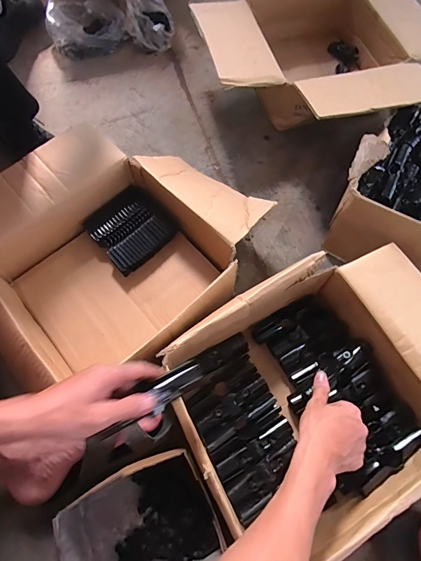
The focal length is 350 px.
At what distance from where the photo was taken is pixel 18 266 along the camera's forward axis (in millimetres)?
603

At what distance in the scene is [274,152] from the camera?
79.0 centimetres

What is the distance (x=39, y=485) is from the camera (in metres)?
0.50

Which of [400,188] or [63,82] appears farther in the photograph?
[63,82]

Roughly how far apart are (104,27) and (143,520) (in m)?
1.10

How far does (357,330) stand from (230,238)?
0.26 m

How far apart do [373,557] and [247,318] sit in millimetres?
366

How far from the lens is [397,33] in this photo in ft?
2.45

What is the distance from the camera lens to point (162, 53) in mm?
908

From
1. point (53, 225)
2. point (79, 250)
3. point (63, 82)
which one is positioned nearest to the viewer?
point (53, 225)

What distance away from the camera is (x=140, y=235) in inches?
26.25

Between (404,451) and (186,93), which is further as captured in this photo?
(186,93)

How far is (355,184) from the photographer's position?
1.984ft

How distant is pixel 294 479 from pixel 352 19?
0.98 meters

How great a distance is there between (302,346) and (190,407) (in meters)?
0.21

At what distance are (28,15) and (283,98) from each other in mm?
752

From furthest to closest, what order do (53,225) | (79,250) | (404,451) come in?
(79,250) → (53,225) → (404,451)

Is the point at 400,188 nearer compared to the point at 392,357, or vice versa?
the point at 392,357

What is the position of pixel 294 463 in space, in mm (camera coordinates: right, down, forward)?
(95, 205, 413)

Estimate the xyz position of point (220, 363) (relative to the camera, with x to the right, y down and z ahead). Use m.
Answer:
(0.017, 0.138, 0.605)

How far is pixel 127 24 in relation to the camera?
34.93 inches

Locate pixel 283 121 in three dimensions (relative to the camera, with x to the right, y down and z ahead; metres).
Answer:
(0.165, -0.362, 0.761)

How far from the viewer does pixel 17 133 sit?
72.3 centimetres
